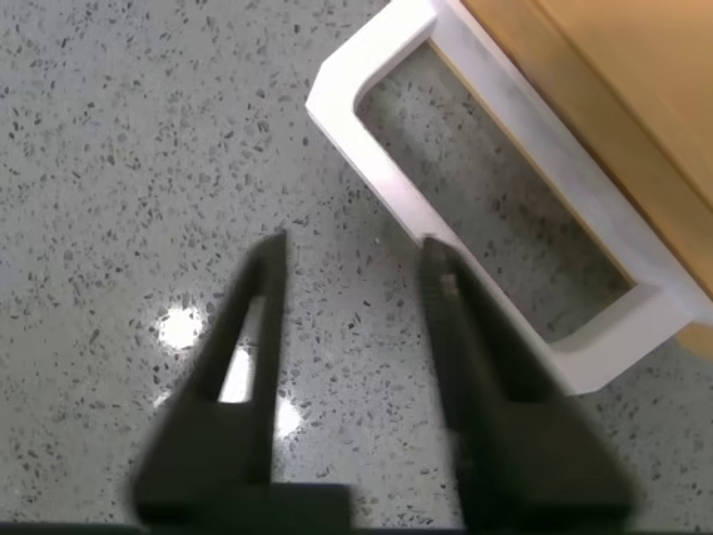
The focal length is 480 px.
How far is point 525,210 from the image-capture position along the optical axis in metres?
0.209

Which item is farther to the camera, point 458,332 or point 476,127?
point 476,127

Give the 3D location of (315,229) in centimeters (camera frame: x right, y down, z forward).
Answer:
(-1.8, -1.6, 20.9)

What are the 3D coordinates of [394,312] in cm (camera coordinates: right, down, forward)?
(1.6, 2.0, 21.0)

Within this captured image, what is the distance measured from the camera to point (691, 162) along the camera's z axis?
130 mm

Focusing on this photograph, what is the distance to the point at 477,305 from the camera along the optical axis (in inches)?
3.69

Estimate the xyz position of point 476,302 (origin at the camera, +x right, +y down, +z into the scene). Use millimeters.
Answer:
(23, 7, 94)

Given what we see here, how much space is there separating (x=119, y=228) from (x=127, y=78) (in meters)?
0.066

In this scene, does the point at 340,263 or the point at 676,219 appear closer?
the point at 676,219

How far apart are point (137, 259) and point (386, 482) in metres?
0.149

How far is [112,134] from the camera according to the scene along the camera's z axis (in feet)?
0.675

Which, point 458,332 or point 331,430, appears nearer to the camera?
point 458,332

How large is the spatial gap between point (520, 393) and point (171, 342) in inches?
6.79

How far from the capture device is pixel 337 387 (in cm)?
21.2

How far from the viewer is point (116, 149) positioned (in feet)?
0.676

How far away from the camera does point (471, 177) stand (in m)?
0.208

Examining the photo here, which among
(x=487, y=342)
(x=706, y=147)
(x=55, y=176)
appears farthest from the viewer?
(x=55, y=176)

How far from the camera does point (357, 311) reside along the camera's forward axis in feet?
0.690

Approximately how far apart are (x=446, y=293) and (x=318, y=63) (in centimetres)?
14.6

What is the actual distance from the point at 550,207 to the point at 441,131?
0.055 meters

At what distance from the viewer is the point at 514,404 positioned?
7.2cm

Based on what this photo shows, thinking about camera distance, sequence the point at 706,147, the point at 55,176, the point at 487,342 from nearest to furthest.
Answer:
the point at 487,342 → the point at 706,147 → the point at 55,176

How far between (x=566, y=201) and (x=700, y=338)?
2.68 inches
